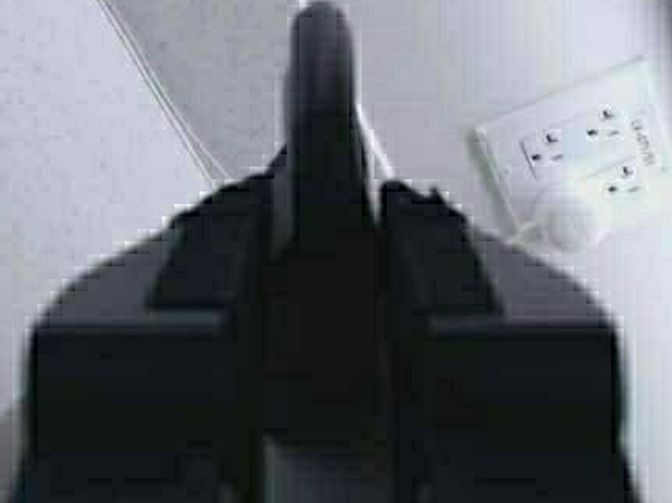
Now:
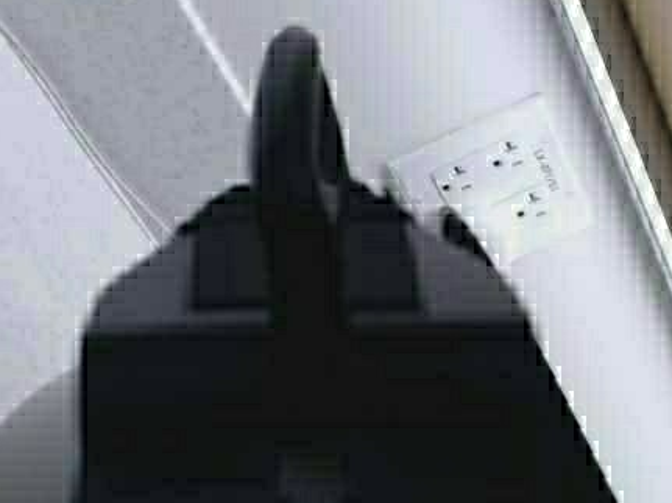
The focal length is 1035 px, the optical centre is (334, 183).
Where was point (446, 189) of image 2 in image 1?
[536, 159]
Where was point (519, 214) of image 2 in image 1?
[611, 189]
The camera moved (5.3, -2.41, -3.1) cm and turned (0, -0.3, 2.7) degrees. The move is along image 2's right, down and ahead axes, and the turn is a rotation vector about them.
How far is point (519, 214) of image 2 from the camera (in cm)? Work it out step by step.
Same point in image 1: (611, 189)
Lens distortion: small
With the camera's turn undone = (611, 189) rotated by (0, 0.3, -2.7) degrees = (617, 176)
Parallax in x = 617 - 519 = 98 px
Pixels from centre = 617 - 334 = 283 px
Depth = (focal length * move right - pixels from centre * move ahead) / parallax = (1035 * 5.3 - 283 * (-3.1)) / 98 = (5485.5 - (-877.3)) / 98 = 6362.8 / 98 = 64.9 cm
